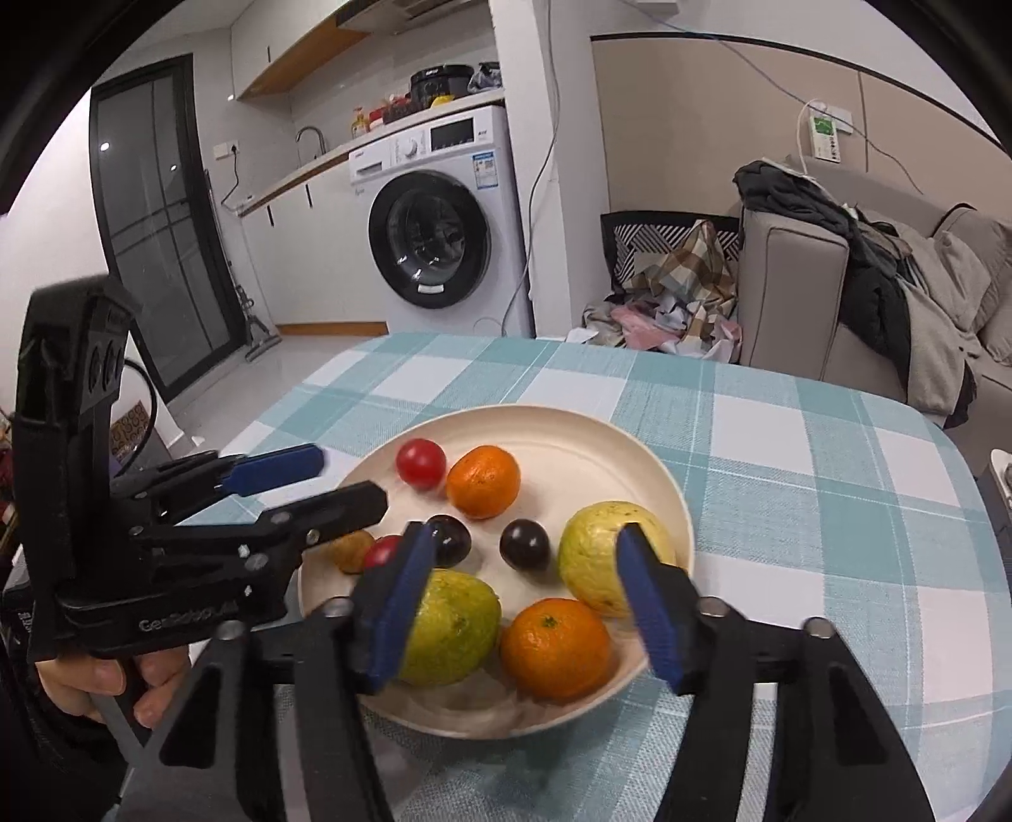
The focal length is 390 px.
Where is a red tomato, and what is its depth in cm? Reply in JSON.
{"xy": [419, 458], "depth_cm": 22.0}
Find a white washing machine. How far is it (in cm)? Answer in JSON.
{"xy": [434, 186], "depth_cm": 94.8}
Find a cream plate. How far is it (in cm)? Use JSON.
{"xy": [577, 460], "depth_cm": 23.3}
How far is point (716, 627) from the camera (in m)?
0.066
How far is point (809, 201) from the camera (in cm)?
53.2
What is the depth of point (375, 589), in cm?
7.9
